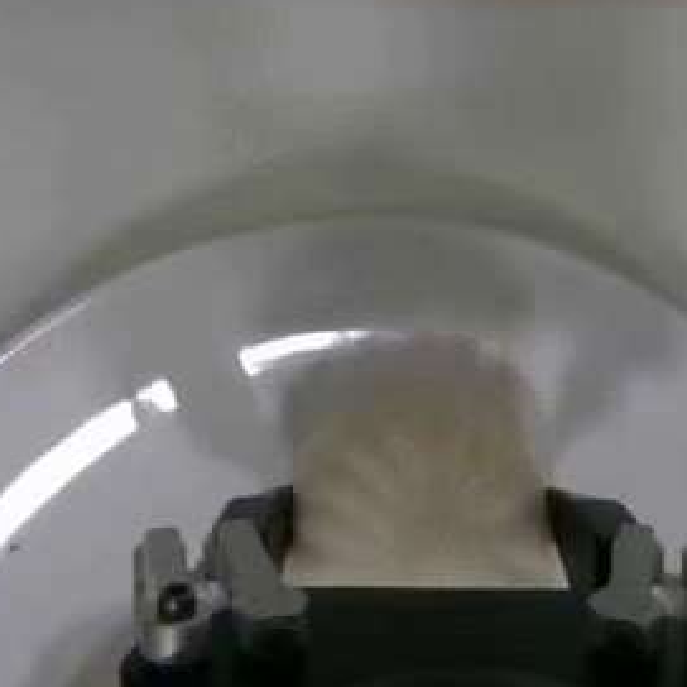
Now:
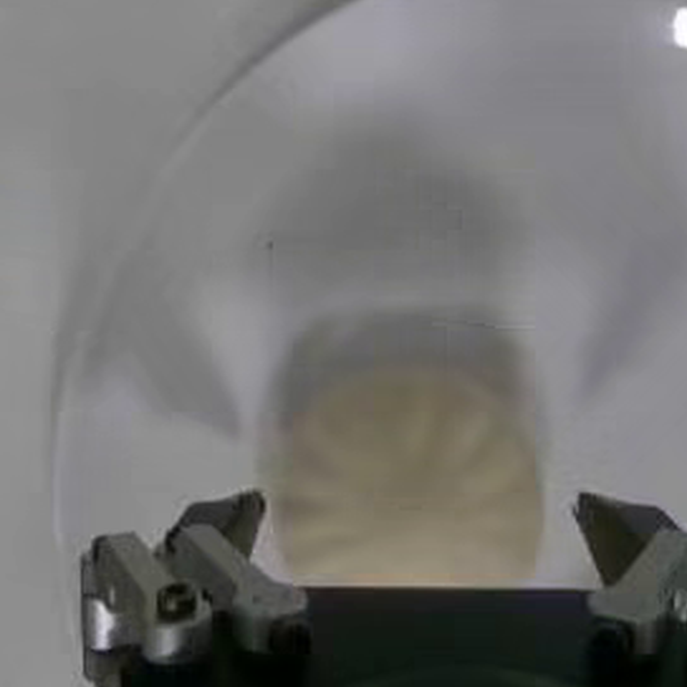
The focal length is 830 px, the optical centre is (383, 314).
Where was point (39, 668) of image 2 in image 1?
out of view
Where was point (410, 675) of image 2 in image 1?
on the gripper
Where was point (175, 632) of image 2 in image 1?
on the gripper
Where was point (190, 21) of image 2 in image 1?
out of view
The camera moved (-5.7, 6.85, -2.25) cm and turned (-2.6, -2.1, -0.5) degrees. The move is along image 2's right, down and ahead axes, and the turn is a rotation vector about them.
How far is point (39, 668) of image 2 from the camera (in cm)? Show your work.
Match in image 1: out of view, so can't triangulate
Estimated depth ≈ 25.4 cm
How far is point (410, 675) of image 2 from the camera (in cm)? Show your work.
Match in image 1: it moves with the camera, so can't triangulate
Estimated depth ≈ 13.9 cm
